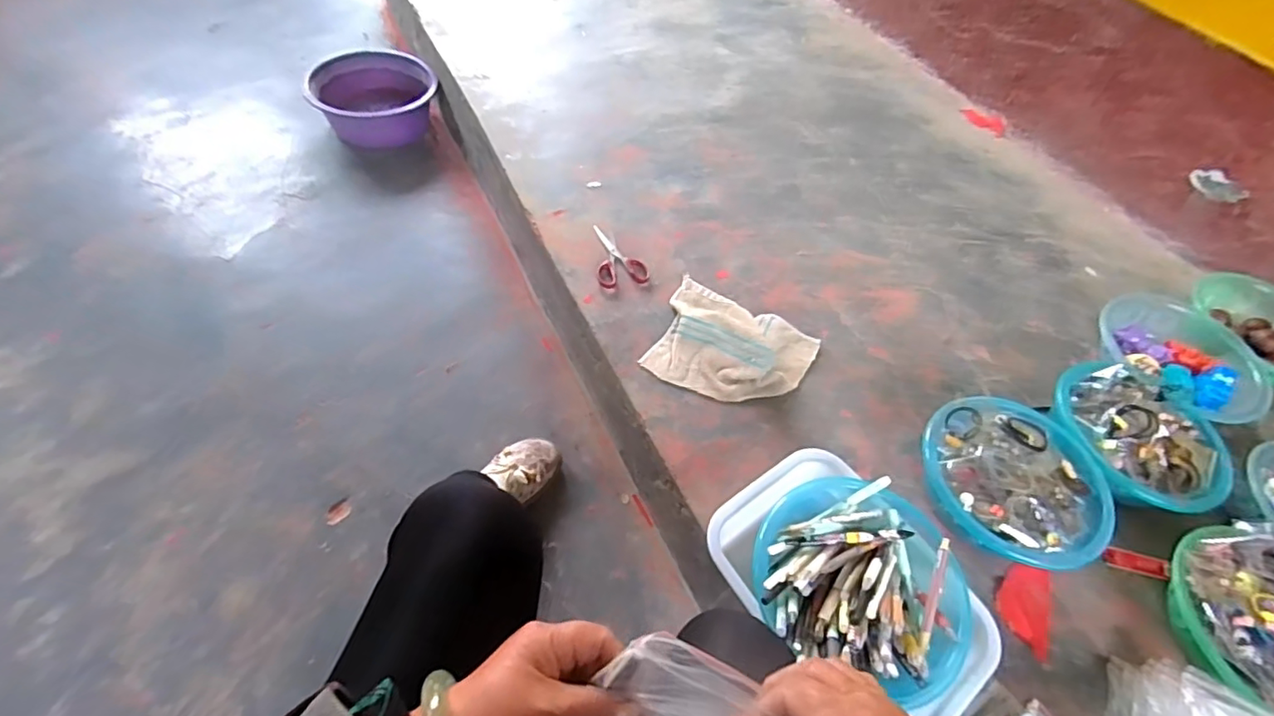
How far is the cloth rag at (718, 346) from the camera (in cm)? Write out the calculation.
Opposite edges: (669, 303), (811, 366)
True size across the view ≈ 23.9 cm
Apparent size = √((811 - 669)² + (366 - 303)²) = 155 px
Focal length ≈ 560 px
Distance from the camera = focal length × true size / apparent size = 560 × 23.9 / 155 = 86.3 cm
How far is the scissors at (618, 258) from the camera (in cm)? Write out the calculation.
Opposite edges: (599, 227), (599, 285)
True size across the view ≈ 9.8 cm
Apparent size = 285 - 227 = 58 px
Distance from the camera = focal length × true size / apparent size = 560 × 9.8 / 58 = 94.6 cm
